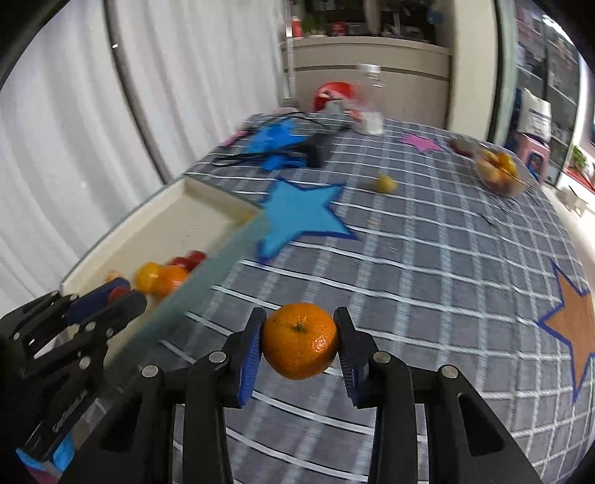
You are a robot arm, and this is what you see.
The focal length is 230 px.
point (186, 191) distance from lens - 34 cm
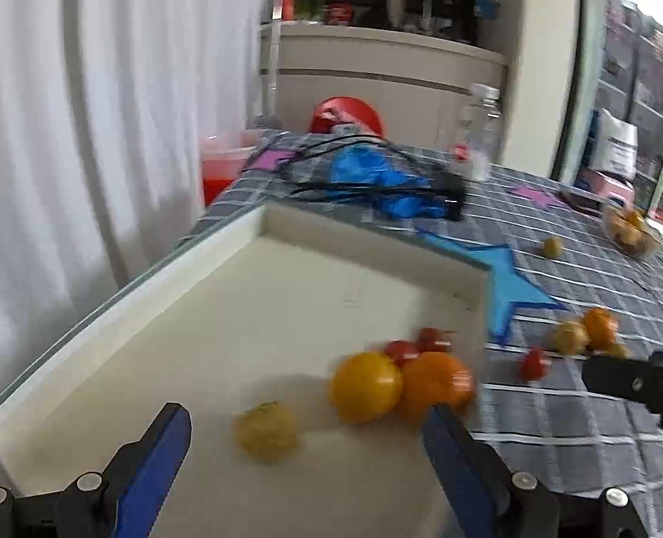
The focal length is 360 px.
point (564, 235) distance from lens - 42 cm
